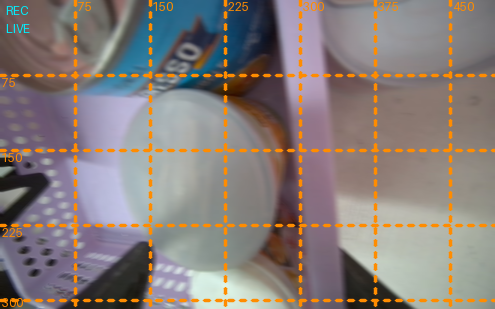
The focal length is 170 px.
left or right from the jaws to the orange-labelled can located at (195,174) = left
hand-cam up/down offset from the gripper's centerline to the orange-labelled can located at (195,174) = up 2 in
